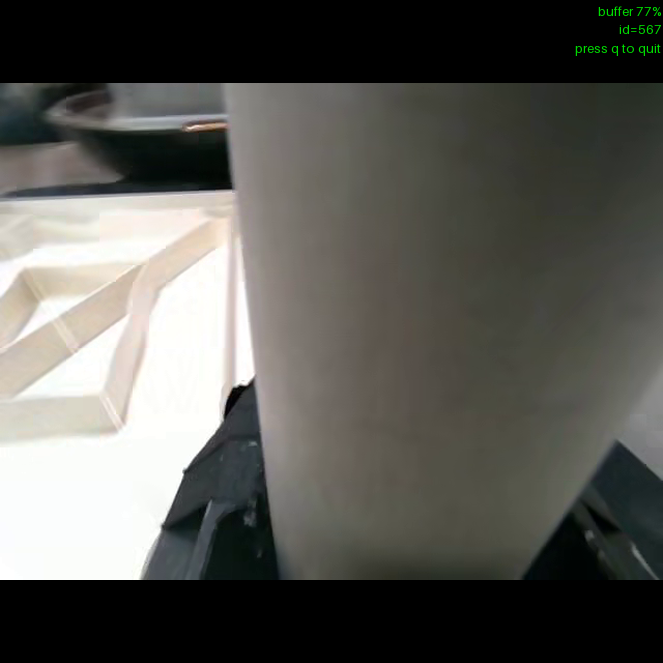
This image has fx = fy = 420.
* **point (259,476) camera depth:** 6 centimetres
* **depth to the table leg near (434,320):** 5 centimetres
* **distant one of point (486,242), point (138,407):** Point (138,407)
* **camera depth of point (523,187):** 4 centimetres
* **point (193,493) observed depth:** 6 centimetres
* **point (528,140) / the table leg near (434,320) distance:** 2 centimetres
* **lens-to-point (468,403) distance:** 5 centimetres
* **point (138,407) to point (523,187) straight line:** 16 centimetres
